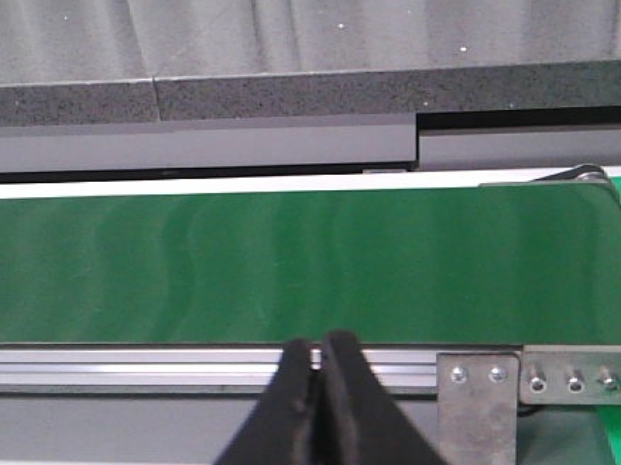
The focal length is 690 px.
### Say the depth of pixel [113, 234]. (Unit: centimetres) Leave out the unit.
40.5

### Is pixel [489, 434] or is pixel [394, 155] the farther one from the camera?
pixel [394, 155]

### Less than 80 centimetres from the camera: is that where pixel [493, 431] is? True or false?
true

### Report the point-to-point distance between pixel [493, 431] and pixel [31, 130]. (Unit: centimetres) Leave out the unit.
49.5

